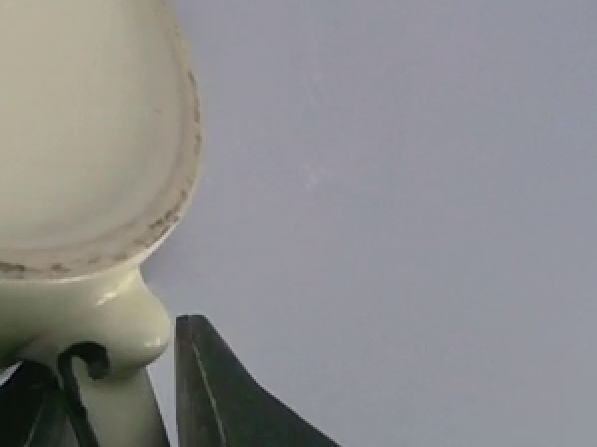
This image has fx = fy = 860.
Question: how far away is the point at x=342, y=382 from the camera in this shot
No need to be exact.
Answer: Approximately 31 in.

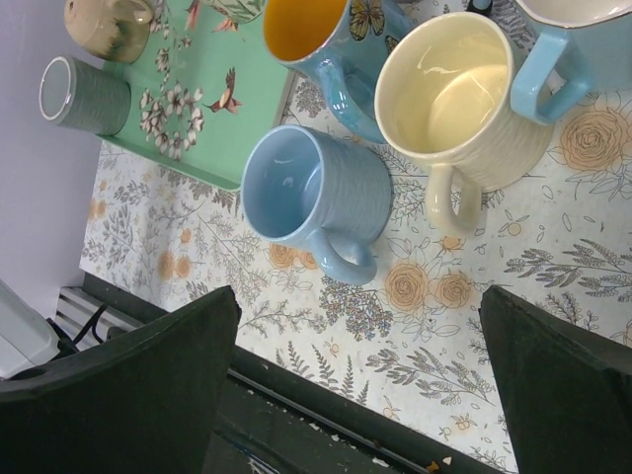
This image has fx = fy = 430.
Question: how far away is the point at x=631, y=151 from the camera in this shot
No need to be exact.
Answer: Approximately 10 in.

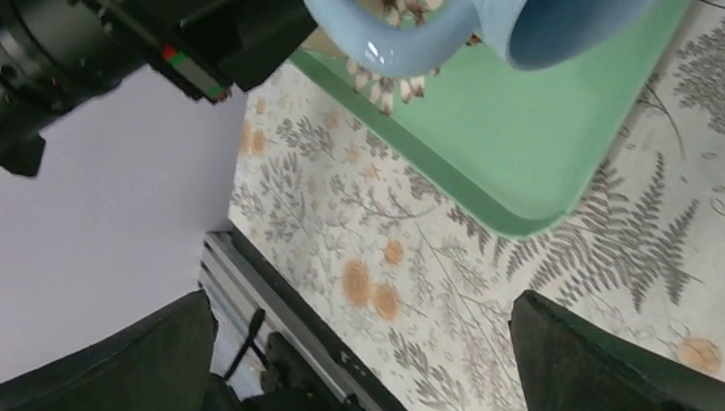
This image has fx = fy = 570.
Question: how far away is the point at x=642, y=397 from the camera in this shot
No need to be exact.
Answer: Approximately 3 in.

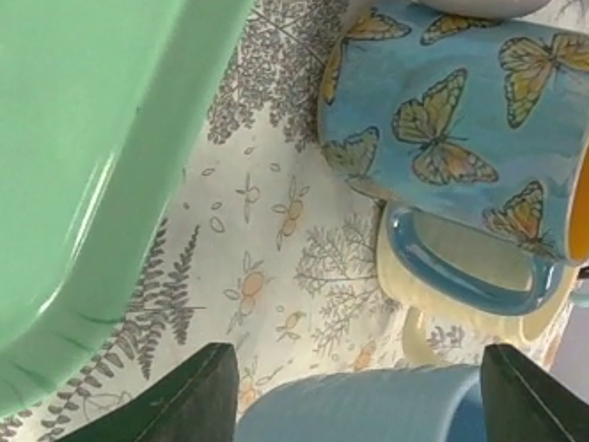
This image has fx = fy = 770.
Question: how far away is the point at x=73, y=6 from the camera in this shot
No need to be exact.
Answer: Approximately 8 in.

